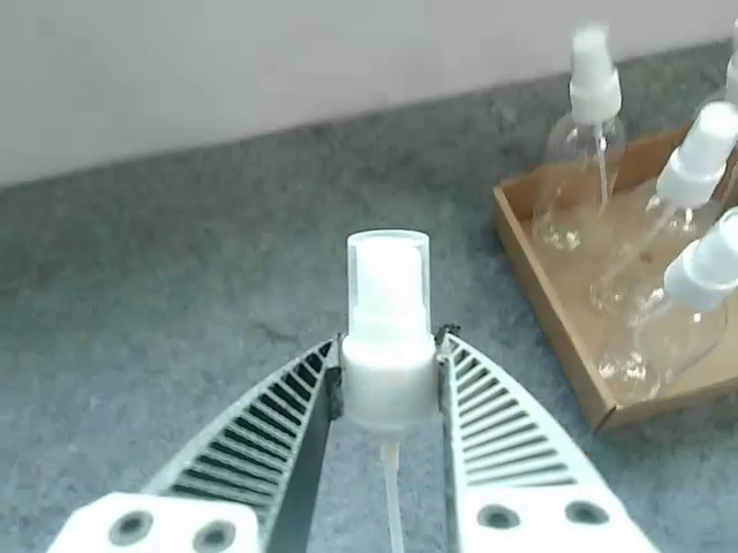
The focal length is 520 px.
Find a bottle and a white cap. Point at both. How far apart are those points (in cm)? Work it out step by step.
Bottle: at (652, 368), depth ~ 26.7 cm
White cap: at (595, 97), depth ~ 25.1 cm
Gap across the image ~ 13.7 cm
Depth gap = 26.7 - 25.1 = 1.6 cm
Straight-line distance = sqrt(gap across the image**2 + depth gap**2) = sqrt(13.7**2 + 1.6**2) = 13.8 cm
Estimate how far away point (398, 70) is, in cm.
41.9
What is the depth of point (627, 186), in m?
0.364
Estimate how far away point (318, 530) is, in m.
0.287
